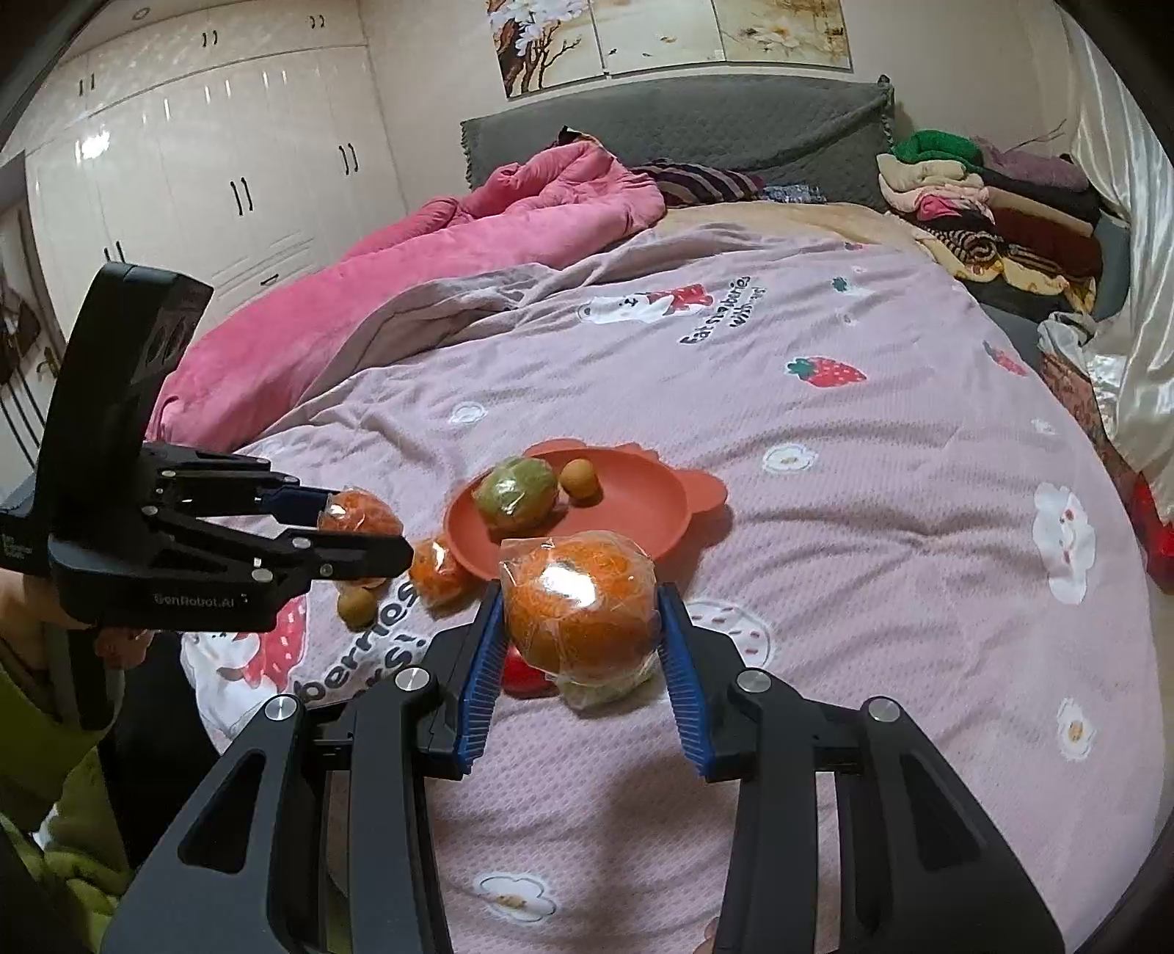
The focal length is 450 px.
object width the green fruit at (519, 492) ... 5.3 centimeters.
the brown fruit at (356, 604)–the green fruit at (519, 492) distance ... 12.7 centimeters.
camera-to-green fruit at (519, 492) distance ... 26.9 centimeters.
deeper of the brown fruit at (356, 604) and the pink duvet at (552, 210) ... The pink duvet.
